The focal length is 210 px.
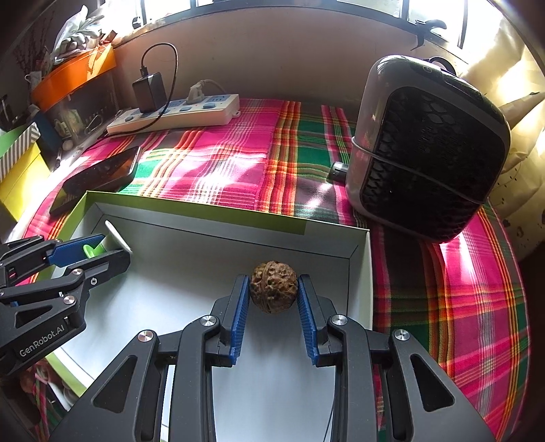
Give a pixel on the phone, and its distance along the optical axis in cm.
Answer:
(99, 172), 20.2 cm

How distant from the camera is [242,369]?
10.0cm

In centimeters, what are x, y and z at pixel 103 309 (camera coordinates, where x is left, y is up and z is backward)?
(12.8, -6.3, -11.3)

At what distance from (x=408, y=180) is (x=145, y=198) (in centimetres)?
18.2

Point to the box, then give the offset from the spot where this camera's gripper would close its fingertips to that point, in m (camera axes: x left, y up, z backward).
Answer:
(361, 272), offset (-0.051, 0.011, 0.019)

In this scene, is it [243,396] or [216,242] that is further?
[216,242]

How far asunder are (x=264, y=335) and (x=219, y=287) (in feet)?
0.141

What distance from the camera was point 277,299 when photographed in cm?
10.6

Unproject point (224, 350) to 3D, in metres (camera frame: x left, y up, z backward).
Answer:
(0.017, -0.045, -0.067)

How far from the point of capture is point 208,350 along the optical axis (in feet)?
0.213

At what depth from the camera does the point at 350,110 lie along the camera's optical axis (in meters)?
0.318

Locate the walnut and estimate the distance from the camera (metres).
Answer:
(273, 287), 0.106 metres

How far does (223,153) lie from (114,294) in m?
0.180

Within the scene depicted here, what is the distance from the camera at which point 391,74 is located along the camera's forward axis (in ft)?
0.263

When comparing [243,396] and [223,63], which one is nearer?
[243,396]

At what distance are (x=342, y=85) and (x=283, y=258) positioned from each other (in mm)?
364

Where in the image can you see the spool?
[103, 245]

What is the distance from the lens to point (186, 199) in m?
0.178

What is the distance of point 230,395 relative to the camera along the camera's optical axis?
0.294 ft

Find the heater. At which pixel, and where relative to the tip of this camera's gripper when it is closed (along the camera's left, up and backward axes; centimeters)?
(429, 149), offset (-9.4, 8.4, 3.6)

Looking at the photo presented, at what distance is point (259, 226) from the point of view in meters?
0.130

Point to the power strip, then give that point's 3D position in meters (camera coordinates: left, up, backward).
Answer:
(172, 115), at (0.148, 0.169, -0.258)

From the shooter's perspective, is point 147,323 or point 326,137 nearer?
point 147,323
